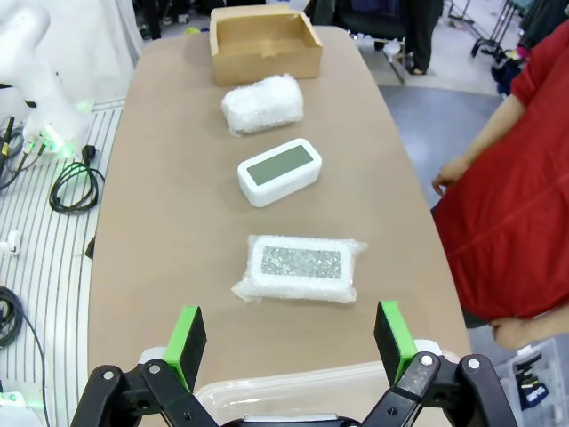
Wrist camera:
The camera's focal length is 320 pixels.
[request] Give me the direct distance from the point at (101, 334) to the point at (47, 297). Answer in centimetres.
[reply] 28.0
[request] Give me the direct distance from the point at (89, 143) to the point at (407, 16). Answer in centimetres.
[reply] 221.7
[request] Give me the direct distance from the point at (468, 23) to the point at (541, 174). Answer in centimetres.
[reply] 378.7
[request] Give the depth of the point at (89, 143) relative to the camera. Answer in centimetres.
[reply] 77.3
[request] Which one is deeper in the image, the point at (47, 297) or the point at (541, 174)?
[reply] point at (47, 297)
